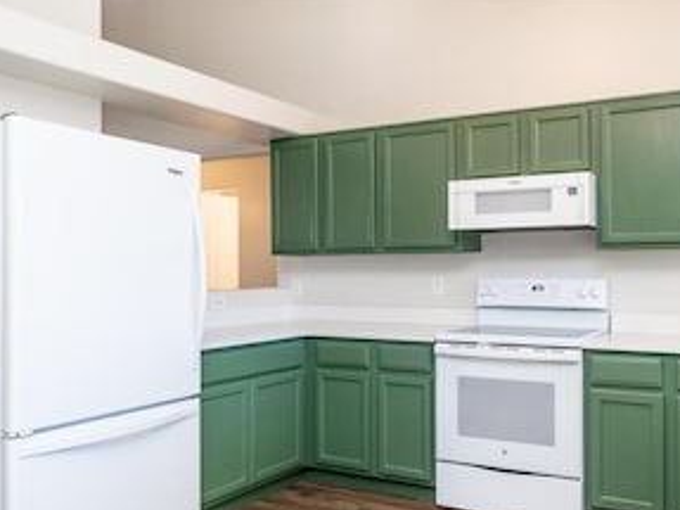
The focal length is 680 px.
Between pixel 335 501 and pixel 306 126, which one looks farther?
pixel 306 126

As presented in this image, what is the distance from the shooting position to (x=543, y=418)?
3.04 meters

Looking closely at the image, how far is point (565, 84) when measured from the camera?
367 cm

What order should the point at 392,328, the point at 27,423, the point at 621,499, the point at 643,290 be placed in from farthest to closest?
the point at 392,328 > the point at 643,290 > the point at 621,499 > the point at 27,423

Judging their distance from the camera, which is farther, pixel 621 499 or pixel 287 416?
pixel 287 416

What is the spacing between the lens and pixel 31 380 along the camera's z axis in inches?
93.5

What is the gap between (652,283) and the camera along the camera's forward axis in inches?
131

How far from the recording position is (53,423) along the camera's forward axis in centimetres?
244

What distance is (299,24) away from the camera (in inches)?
180

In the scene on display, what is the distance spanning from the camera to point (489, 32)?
3893 millimetres

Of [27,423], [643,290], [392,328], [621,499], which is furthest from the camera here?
[392,328]

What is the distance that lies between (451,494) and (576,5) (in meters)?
2.68

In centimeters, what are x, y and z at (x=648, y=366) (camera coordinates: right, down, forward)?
(134, 49, 280)

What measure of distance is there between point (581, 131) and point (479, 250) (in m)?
0.91

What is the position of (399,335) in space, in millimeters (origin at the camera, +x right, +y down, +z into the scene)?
(337, 435, 3681)

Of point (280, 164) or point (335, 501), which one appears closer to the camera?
point (335, 501)

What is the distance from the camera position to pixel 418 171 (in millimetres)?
3821

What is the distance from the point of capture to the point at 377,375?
3.62 m

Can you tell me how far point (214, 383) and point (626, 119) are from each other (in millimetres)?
2329

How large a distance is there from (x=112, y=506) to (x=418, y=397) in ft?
4.91

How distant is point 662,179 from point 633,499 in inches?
58.2

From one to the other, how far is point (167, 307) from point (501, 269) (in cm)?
187

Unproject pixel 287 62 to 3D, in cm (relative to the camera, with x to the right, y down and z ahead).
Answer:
(-31, -126, 462)
